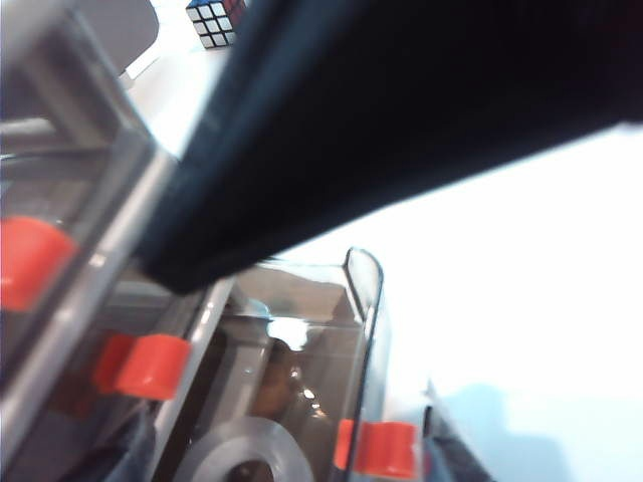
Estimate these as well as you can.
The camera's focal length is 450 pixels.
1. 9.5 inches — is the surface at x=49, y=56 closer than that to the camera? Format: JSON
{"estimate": true}
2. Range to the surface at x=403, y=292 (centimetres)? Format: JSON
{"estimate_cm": 31.8}
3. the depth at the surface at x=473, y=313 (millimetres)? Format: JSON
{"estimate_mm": 297}
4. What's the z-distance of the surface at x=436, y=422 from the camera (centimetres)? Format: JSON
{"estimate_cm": 8.9}
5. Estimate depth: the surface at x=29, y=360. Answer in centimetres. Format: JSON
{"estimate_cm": 9.9}
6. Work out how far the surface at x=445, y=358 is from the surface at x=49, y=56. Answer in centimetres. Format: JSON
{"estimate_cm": 25.0}
